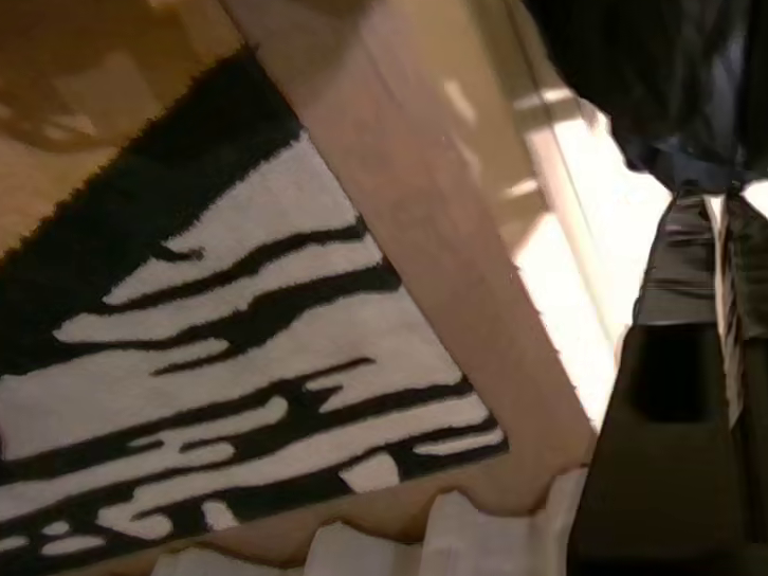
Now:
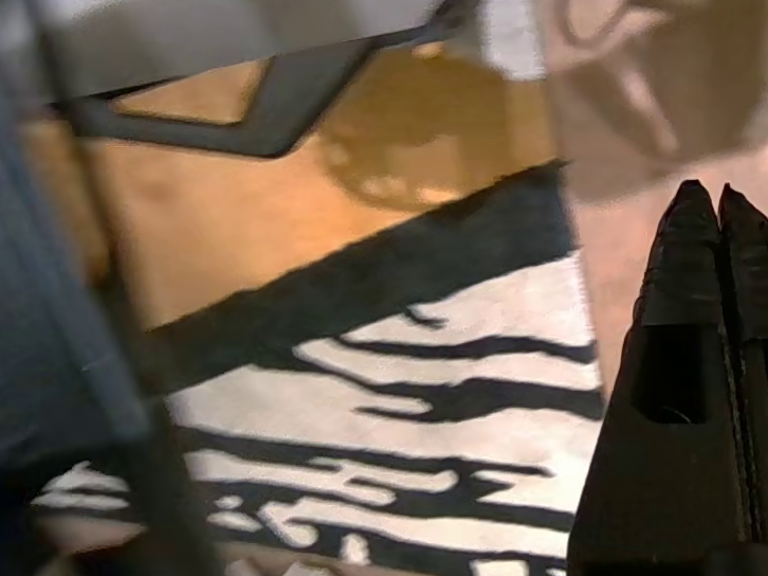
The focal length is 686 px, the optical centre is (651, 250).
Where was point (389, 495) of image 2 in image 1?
[227, 445]
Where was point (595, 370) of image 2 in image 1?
[372, 242]
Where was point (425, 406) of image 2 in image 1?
[222, 342]
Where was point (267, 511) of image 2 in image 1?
[105, 518]
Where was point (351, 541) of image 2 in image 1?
[211, 508]
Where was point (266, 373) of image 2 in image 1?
[32, 375]
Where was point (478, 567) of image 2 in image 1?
[347, 475]
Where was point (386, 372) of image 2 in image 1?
[167, 323]
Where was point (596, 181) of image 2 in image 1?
[296, 55]
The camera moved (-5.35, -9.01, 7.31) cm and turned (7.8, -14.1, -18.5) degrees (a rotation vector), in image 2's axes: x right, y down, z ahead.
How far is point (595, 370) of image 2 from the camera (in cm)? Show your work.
Same point in image 1: (372, 242)
Lens distortion: small
Corrected for the turn = (372, 242) rotated by (-7.8, 14.1, 18.5) degrees = (553, 275)
Parallax in y = 275 - 370 = -95 px
Pixels from centre = 275 - 250 = 25 px
Depth = (focal length × move down - pixels from centre × move ahead) / parallax = (686 × (-9.01) - 25 × 7.31) / (-95) = (-6180.86 - 182.75) / (-95) = -6363.61 / (-95) = 67.0 cm
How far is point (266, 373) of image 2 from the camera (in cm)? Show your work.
Same point in image 1: (32, 375)
Lens distortion: small
Corrected for the turn = (32, 375) rotated by (-7.8, 14.1, 18.5) degrees = (260, 293)
Parallax in y = 293 - 373 = -80 px
Pixels from centre = 293 - 250 = 43 px
Depth = (focal length × move down - pixels from centre × move ahead) / parallax = (686 × (-9.01) - 43 × 7.31) / (-80) = (-6180.86 - 314.33) / (-80) = -6495.19 / (-80) = 81.2 cm
